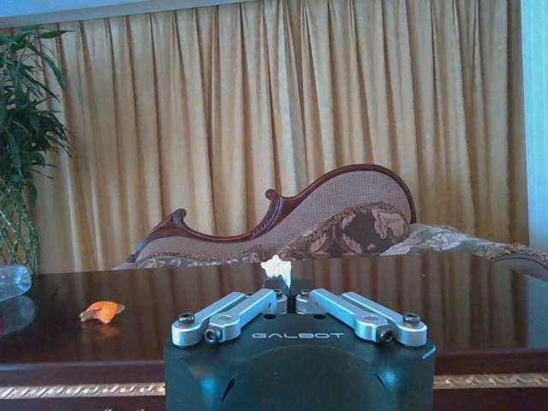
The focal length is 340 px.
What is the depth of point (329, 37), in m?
2.442
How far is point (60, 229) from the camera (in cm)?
263.4
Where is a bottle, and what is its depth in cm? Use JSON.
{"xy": [15, 282], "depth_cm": 64.6}
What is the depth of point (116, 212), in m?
2.608
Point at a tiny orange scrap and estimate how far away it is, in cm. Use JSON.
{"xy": [104, 312], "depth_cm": 48.5}
